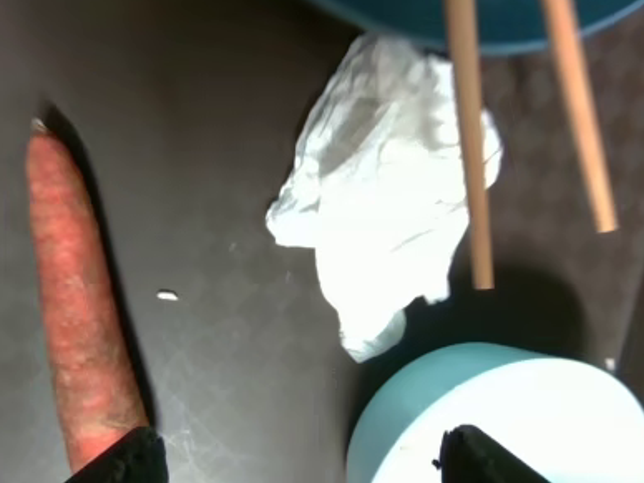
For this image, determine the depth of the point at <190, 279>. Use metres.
0.189 m
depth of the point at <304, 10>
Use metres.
0.185 m
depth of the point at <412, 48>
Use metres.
0.165 m
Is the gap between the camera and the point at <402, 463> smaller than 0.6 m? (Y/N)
Y
